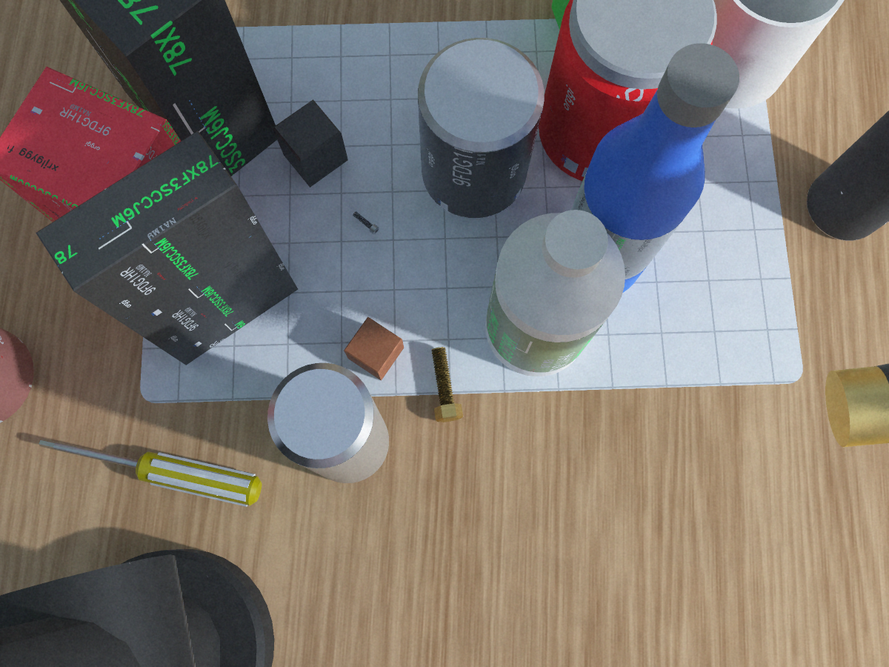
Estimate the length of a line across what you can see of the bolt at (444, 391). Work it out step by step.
Actual span ≈ 4.9 cm
Edges: (437, 348), (450, 421)
Apparent span = sqrt((450 - 437)^2 + (421 - 348)^2) = 74 px
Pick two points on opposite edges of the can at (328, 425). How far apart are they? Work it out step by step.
Actual span ≈ 5.1 cm
Edges: (307, 469), (354, 374)
Apparent span = sqrt((354 - 307)^2 + (469 - 374)^2) = 106 px
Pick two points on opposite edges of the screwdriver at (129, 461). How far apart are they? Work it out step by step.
Actual span ≈ 14.7 cm
Edges: (39, 441), (260, 492)
Apparent span = sqrt((260 - 39)^2 + (492 - 441)^2) = 227 px
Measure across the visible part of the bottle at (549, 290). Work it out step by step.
Actual span ≈ 6.6 cm
Edges: (500, 253), (599, 328)
Apparent span = sqrt((599 - 500)^2 + (328 - 253)^2) = 124 px
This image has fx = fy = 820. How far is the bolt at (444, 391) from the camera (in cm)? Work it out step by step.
Distance = focal length * actual span / apparent span = 820 * 4.9 / 74 = 54.3 cm
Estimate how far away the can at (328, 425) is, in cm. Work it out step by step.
Distance = focal length * actual span / apparent span = 820 * 5.1 / 106 = 39.5 cm
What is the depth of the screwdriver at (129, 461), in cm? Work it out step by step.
Distance = focal length * actual span / apparent span = 820 * 14.7 / 227 = 53.1 cm
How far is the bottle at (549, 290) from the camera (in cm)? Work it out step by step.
Distance = focal length * actual span / apparent span = 820 * 6.6 / 124 = 43.6 cm
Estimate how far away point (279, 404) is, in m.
0.405
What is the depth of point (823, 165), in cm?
58.2
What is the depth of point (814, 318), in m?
0.555
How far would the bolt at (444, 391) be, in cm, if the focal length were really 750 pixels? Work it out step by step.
Distance = focal length * actual span / apparent span = 750 * 4.9 / 74 = 49.7 cm
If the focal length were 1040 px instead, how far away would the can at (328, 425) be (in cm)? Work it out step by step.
Distance = focal length * actual span / apparent span = 1040 * 5.1 / 106 = 50.0 cm
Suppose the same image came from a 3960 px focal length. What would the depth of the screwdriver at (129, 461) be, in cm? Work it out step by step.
Distance = focal length * actual span / apparent span = 3960 * 14.7 / 227 = 256.4 cm
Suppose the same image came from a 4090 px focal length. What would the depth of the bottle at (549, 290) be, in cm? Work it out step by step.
Distance = focal length * actual span / apparent span = 4090 * 6.6 / 124 = 217.7 cm
